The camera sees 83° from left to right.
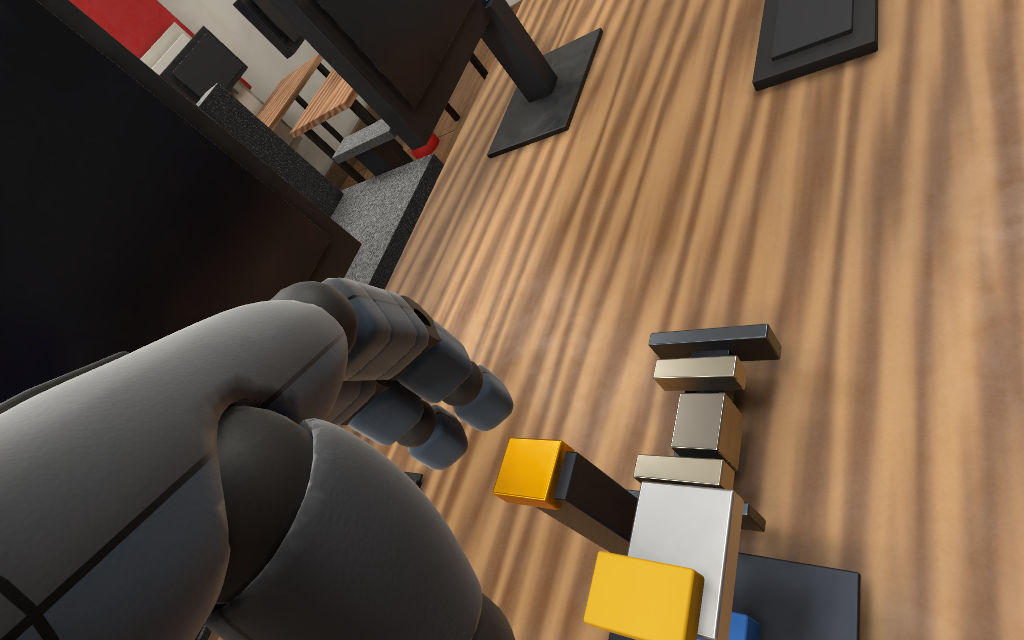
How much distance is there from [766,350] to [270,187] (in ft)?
2.05

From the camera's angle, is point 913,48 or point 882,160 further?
point 913,48

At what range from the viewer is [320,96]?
105.09 inches

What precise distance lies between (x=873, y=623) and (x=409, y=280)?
897 millimetres

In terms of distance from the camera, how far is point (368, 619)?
6.8 centimetres

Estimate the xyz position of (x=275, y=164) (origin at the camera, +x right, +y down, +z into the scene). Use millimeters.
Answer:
(-802, -528, 1980)

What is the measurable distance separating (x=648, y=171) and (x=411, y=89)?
15.09 inches

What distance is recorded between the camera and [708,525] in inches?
13.11

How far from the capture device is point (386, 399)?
15.8cm

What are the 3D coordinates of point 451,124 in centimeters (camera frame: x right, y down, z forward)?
(-35.8, -115.7, 345.4)

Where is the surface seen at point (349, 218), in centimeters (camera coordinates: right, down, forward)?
(-56.0, -35.0, 201.0)

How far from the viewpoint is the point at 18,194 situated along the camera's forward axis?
0.56m

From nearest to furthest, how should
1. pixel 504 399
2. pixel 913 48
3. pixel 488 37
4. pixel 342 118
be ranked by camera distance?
pixel 504 399 → pixel 913 48 → pixel 488 37 → pixel 342 118

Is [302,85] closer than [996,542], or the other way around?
[996,542]

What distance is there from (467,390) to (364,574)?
10.0 cm

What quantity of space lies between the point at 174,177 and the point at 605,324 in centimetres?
54.0

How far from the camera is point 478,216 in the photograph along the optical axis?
1111 millimetres

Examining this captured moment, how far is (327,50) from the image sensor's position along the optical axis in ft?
2.67

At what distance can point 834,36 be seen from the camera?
76.4 centimetres

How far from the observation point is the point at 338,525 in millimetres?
67

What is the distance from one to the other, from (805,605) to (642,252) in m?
0.47

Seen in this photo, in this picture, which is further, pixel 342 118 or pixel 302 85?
pixel 342 118

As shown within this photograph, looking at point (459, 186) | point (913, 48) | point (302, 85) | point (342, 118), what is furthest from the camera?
point (342, 118)
